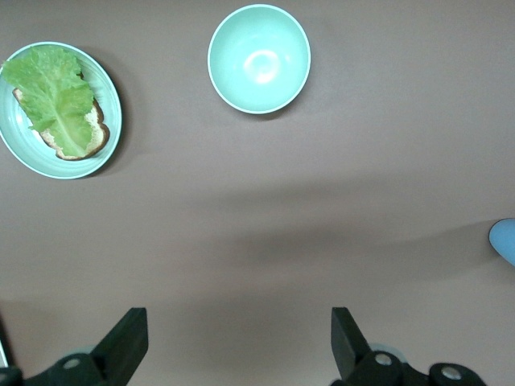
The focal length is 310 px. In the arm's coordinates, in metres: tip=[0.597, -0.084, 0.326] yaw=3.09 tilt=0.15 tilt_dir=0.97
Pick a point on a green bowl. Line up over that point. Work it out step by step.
Green bowl: pixel (260, 54)
Where the gripper would land: (270, 190)
Offset right in the picture ≈ -0.012 m
Offset up in the picture ≈ 0.198 m
Picture right, in the arm's axes = (cos(yaw), sin(yaw)) = (cos(3.09), sin(3.09)) = (-0.999, 0.052)
Picture up, in the arm's axes = (-sin(yaw), cos(yaw)) = (-0.052, -0.999)
Move = offset right * picture right + offset up * picture up = -0.012 * (-0.999, 0.052) + 0.198 * (-0.052, -0.999) = (0.002, -0.198) m
Target = tip + move = (0.597, -0.084) + (0.002, -0.198) = (0.599, -0.282) m
Length of the move = sqrt(0.002^2 + (-0.198)^2) = 0.198 m
Lined up to begin with (within 0.02 m)? 0.198 >= 0.02, so no
